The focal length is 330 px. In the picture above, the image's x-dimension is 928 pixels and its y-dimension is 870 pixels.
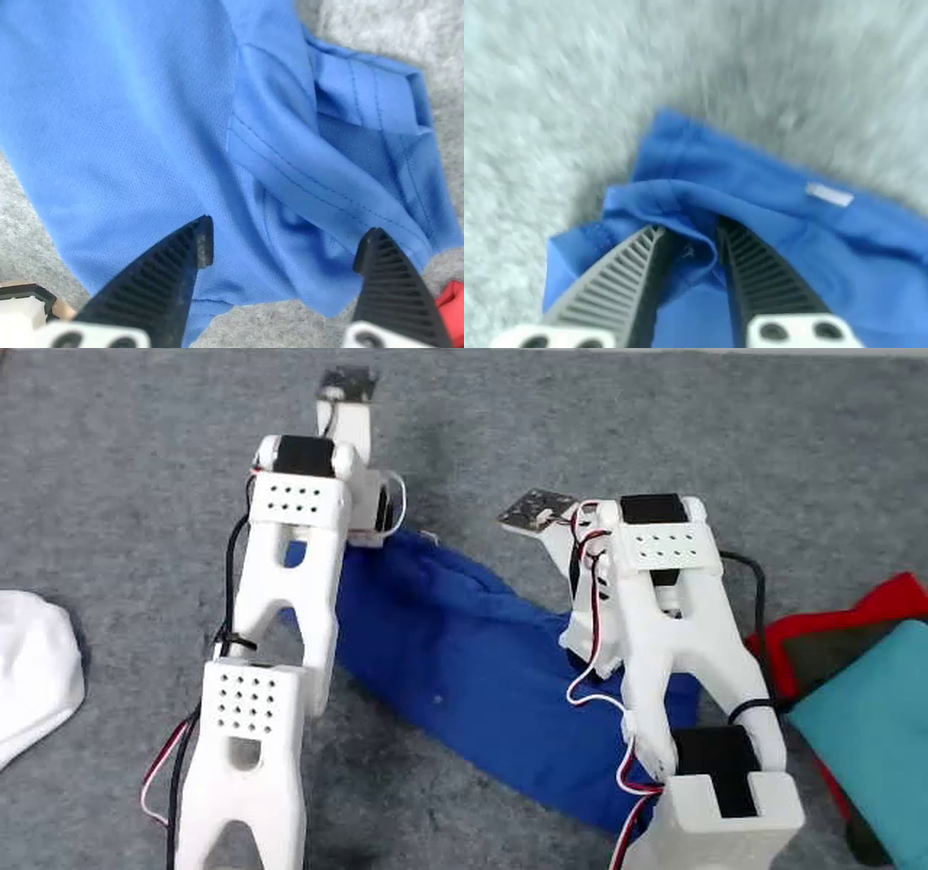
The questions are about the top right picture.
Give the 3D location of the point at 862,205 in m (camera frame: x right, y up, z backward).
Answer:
(0.073, -0.013, -0.144)

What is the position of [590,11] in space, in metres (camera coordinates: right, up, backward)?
(-0.043, 0.067, -0.135)

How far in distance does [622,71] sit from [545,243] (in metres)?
0.086

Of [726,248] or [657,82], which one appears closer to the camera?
[726,248]

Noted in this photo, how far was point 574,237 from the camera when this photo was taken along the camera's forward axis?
4.92 inches

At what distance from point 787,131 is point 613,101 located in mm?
78

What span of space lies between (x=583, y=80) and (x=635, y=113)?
0.084ft

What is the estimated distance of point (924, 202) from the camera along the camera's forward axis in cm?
15.5

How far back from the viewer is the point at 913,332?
0.146 meters

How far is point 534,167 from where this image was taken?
146mm

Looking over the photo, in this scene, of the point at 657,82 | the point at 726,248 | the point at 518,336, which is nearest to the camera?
the point at 518,336

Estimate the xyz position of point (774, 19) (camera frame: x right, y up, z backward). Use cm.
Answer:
(3.4, 6.5, -13.8)

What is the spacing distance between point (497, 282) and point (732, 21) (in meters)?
0.159

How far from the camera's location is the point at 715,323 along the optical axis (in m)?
0.149

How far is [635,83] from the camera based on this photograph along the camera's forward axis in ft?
0.463

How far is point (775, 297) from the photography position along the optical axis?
0.089 m

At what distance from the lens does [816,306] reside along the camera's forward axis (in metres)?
0.083

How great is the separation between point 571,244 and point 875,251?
129 mm

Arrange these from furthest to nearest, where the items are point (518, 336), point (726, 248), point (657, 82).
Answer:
point (657, 82)
point (726, 248)
point (518, 336)

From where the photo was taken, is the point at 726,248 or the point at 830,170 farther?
the point at 830,170

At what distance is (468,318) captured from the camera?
0.516ft

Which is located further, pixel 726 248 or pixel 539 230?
pixel 539 230

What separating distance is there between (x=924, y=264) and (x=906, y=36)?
10.1 centimetres
